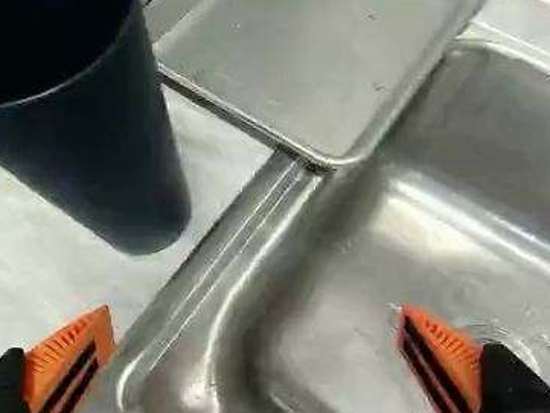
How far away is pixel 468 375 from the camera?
12.6cm

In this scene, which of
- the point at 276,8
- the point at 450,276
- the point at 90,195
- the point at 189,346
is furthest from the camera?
the point at 450,276

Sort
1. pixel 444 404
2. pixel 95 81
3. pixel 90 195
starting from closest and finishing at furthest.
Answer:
1. pixel 95 81
2. pixel 444 404
3. pixel 90 195

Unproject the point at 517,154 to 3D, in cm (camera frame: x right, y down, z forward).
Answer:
(26.1, -5.5, 41.0)

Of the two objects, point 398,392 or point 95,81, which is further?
point 398,392

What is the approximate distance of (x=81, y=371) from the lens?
0.141 meters

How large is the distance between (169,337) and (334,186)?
167mm

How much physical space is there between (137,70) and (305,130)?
182 millimetres

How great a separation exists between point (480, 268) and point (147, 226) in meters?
0.424

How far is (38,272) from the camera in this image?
251mm

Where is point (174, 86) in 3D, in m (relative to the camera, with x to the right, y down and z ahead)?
(-0.088, -0.104, 0.317)

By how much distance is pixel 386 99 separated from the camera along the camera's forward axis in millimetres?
313

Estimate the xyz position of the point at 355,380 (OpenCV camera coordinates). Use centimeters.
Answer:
(9.4, 20.4, 41.5)

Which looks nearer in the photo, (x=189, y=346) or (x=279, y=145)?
(x=189, y=346)

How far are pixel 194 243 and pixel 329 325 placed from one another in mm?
246

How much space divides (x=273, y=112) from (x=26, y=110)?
217 millimetres

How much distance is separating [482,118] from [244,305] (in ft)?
1.076

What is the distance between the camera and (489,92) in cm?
38.1

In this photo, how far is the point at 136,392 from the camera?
0.704ft

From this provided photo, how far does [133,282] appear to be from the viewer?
25.1 centimetres

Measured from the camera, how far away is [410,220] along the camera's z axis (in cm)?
48.3

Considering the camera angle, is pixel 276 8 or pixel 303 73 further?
pixel 276 8

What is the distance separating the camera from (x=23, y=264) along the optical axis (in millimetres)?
252
